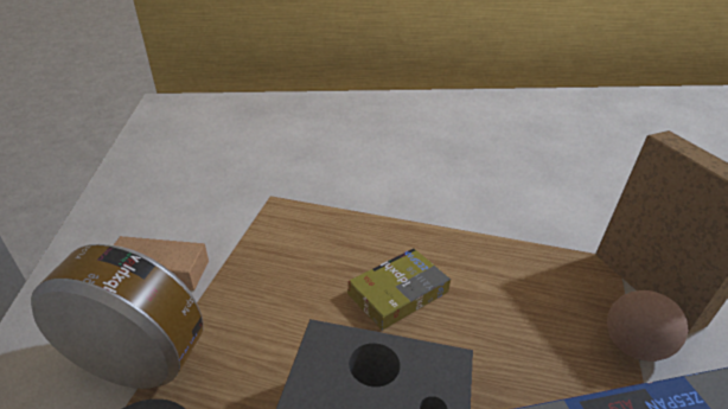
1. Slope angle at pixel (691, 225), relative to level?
90°
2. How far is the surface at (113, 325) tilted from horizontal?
90°
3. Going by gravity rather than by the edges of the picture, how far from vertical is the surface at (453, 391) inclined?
90°
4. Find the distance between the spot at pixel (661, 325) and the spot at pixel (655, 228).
7.4 cm
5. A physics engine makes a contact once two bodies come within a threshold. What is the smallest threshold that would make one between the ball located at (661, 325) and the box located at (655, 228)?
1.8 cm
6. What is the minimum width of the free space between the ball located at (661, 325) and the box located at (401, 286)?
9.8 cm
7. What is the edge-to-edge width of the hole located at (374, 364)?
2.5 cm
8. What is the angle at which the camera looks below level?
37°
